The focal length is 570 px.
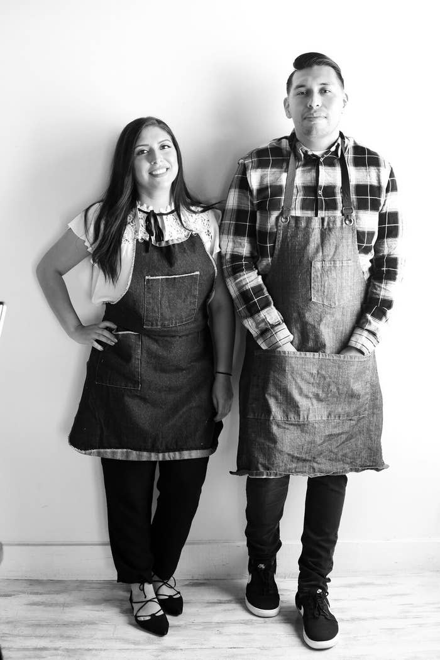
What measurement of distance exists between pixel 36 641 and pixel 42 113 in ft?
5.46

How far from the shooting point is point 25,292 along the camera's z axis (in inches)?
75.5

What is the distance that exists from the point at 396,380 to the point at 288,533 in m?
0.70

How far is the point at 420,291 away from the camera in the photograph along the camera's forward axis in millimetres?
1963

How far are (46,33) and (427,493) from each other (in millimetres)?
2051

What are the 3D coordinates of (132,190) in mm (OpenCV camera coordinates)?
(-266, -427, 1727)

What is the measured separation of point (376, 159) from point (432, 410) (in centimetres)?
93

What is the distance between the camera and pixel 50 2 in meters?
1.74

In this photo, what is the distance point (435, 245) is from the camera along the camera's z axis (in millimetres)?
1938

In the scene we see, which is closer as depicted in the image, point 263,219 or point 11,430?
point 263,219

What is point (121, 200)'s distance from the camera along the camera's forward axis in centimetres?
169

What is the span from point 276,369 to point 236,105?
0.86m

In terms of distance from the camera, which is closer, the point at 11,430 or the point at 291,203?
the point at 291,203

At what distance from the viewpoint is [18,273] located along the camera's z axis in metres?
1.90

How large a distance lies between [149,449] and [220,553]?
589 millimetres

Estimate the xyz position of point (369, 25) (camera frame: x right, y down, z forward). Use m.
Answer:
(0.47, -0.96, 1.79)

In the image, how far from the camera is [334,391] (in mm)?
1741

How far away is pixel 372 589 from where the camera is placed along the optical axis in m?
2.03

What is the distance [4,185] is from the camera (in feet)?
6.05

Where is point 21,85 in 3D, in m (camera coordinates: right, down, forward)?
(-0.62, -0.77, 1.78)
